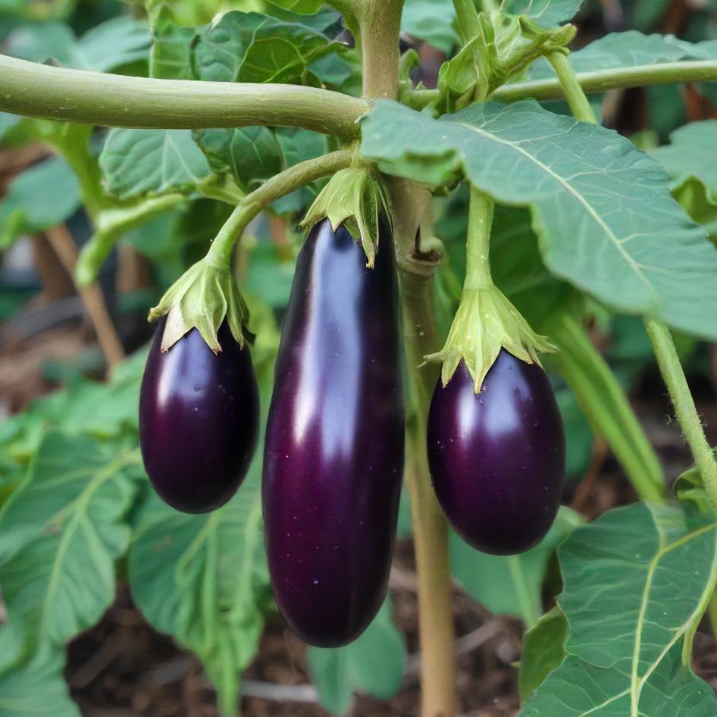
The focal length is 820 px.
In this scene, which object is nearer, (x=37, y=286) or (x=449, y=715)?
(x=449, y=715)

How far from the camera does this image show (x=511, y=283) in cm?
74

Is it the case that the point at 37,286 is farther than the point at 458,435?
Yes

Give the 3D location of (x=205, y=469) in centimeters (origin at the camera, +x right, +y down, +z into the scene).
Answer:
(-8, 6, 43)

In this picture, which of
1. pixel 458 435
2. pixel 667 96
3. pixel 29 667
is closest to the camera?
pixel 458 435

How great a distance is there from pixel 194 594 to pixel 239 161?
0.42 m

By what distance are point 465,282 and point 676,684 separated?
264 millimetres

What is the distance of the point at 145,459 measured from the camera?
45cm

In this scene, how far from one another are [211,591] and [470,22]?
1.75 ft

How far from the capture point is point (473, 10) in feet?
1.44

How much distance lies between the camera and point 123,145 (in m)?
0.60

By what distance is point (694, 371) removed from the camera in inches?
51.4

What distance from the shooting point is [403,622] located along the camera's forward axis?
99 centimetres

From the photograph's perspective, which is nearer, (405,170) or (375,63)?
(405,170)

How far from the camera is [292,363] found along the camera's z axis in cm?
40

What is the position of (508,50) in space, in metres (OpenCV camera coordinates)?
(0.08, -0.16, 0.42)

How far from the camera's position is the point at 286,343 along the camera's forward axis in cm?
41

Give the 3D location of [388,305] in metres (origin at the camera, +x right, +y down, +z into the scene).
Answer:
(0.02, -0.03, 0.41)

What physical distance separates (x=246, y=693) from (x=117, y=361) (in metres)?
0.56

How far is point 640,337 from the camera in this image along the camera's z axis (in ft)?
3.93

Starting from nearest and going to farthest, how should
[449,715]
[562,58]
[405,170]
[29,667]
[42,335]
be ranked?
[405,170], [562,58], [449,715], [29,667], [42,335]

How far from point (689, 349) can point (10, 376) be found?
1.24m

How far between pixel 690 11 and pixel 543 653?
1178mm
